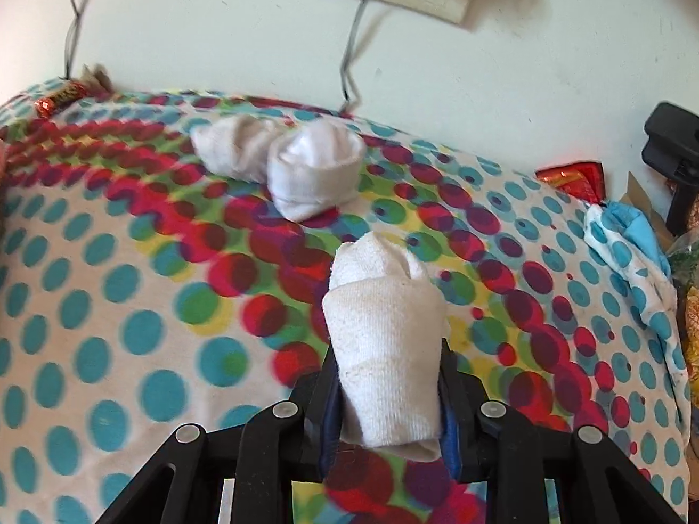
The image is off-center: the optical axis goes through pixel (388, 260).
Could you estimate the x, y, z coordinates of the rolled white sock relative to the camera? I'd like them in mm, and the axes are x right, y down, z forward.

-1, 19, 88

